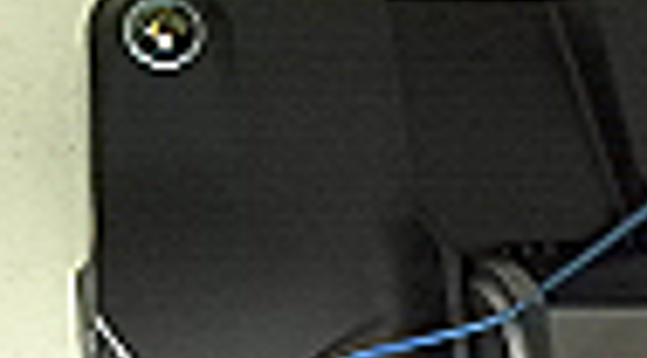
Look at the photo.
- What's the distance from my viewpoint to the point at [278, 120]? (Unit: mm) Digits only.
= 445
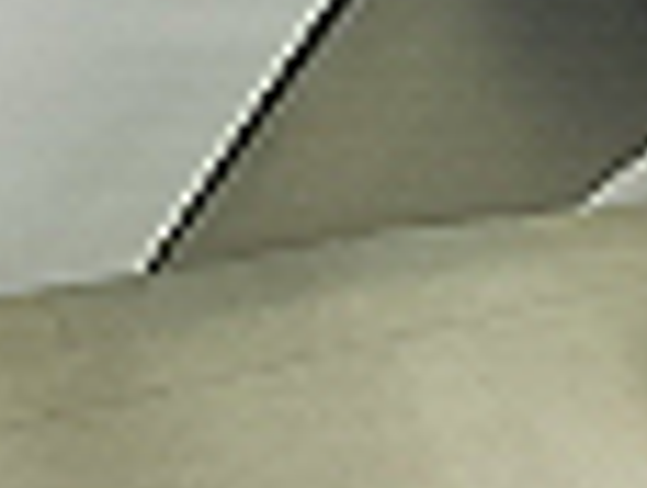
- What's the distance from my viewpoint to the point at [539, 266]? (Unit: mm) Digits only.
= 1469
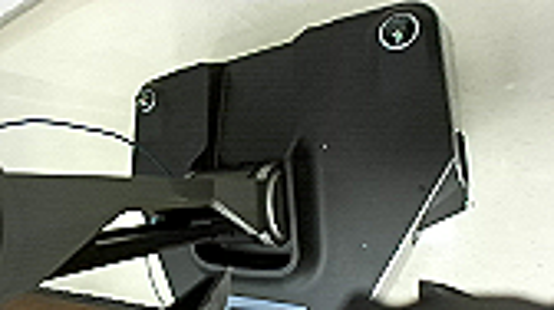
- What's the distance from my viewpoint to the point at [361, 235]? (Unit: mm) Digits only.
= 420
